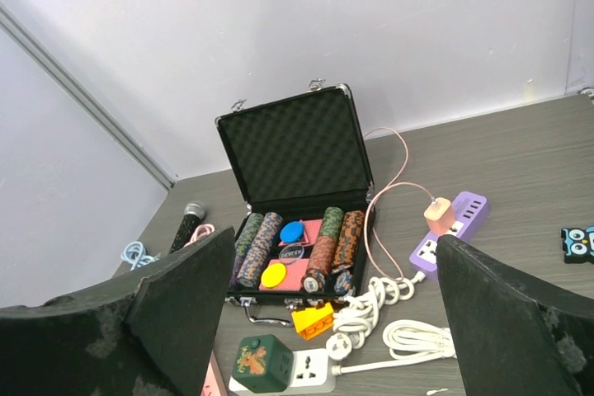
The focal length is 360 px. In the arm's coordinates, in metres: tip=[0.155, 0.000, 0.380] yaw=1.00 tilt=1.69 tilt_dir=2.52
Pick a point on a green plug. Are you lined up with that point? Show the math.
Green plug: pixel (262, 369)
Going straight down, the gripper lands: below the picture
Gap right in the picture ≈ -0.226 m
Gap up in the picture ≈ 0.081 m
Picture right, in the arm's axes = (cos(yaw), sin(yaw)) = (cos(1.00), sin(1.00)) = (0.540, 0.841)
Picture up, in the arm's axes = (-sin(yaw), cos(yaw)) = (-0.841, 0.540)
Move = gap right * picture right + gap up * picture up = -0.226 * (0.540, 0.841) + 0.081 * (-0.841, 0.540) = (-0.190, -0.146) m
New position = tip + move = (0.155, 0.000) + (-0.190, -0.146) = (-0.035, -0.146) m
Distance to move = sqrt((-0.190)^2 + (-0.146)^2) = 0.240 m
Lined up (within 0.02 m)? 0.240 >= 0.02, so no
